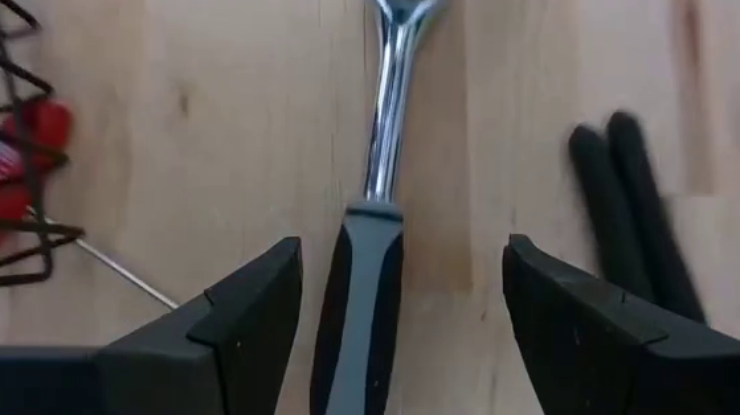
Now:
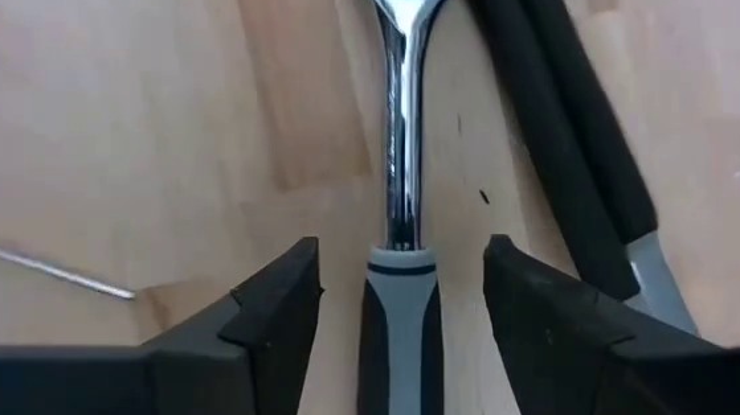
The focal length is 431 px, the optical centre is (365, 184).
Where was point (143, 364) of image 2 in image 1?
on the gripper
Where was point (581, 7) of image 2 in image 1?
[678, 188]
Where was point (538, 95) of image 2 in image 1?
[633, 258]
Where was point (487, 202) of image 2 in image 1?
hidden
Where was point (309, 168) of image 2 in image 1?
[417, 274]
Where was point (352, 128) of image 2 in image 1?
[462, 248]
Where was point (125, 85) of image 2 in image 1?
[281, 171]
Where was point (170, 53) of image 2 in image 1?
[324, 153]
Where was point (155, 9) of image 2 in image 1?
[321, 117]
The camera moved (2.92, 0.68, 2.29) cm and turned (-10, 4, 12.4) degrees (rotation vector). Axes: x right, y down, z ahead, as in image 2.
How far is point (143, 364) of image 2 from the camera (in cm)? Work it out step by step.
Same point in image 1: it moves with the camera, so can't triangulate
Estimated depth ≈ 3.5 cm
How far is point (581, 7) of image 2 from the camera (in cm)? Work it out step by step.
Same point in image 1: (678, 188)
Lens distortion: small
Corrected for the turn = (678, 188) rotated by (10, -4, -12.4) degrees = (628, 51)
Disparity in x = 628 − 581 = 47 px
Pixels from centre = 628 − 365 = 263 px
Depth = (focal length × move right − pixels from centre × move ahead) / disparity = (431 × 2.92 − 263 × 2.29) / 47 = (1258.52 − 602.27) / 47 = 656.25 / 47 = 14.0 cm
